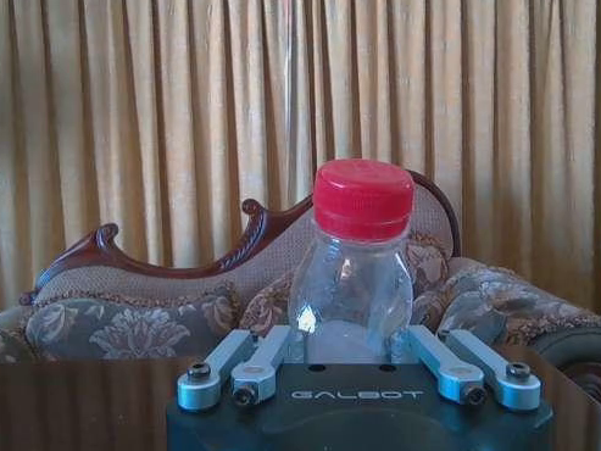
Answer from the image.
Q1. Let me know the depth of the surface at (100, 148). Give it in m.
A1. 2.373

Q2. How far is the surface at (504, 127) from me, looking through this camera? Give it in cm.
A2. 239.7

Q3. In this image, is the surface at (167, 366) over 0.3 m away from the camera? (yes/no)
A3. Yes.

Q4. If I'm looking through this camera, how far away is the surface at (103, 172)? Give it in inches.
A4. 94.0

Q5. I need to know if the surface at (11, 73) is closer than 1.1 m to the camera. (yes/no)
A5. No.

